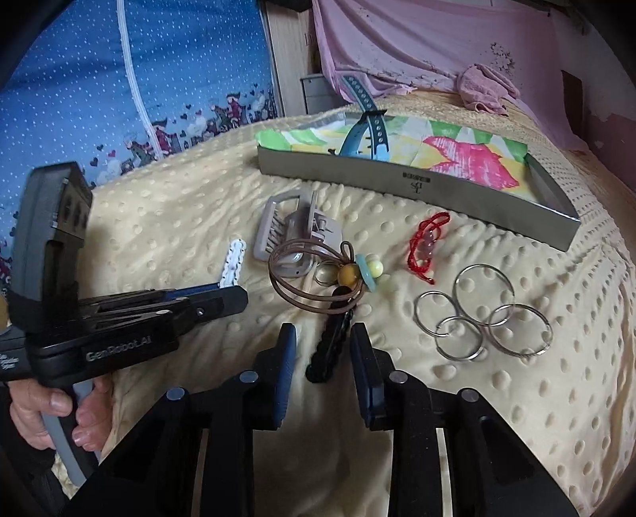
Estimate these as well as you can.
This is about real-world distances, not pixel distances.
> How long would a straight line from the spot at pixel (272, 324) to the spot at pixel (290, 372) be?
around 4.8 centimeters
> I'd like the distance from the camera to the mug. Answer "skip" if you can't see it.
skip
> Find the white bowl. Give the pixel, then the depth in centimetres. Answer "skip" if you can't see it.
skip
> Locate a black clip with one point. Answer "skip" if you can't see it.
(330, 350)
